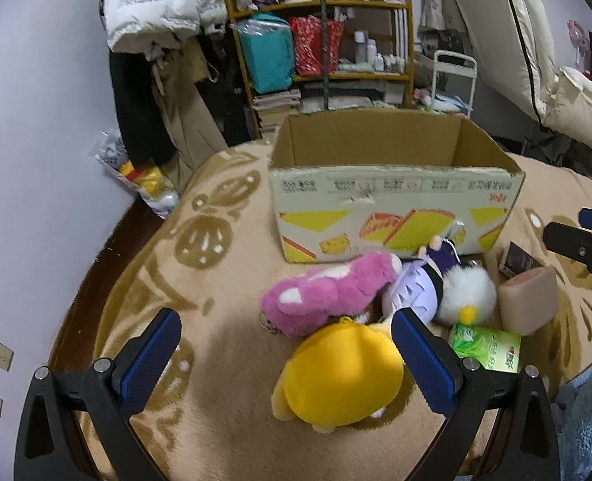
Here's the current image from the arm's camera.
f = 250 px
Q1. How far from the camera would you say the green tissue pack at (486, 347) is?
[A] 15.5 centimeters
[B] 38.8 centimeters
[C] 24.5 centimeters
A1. A

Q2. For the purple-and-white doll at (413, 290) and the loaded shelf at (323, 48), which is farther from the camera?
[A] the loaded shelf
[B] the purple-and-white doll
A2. A

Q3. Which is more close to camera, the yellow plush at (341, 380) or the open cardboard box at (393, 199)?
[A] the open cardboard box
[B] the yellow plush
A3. B

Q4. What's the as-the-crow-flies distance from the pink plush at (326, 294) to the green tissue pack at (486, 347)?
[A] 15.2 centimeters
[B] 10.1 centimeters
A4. A

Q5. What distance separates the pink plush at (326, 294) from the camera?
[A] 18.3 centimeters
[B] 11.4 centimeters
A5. A

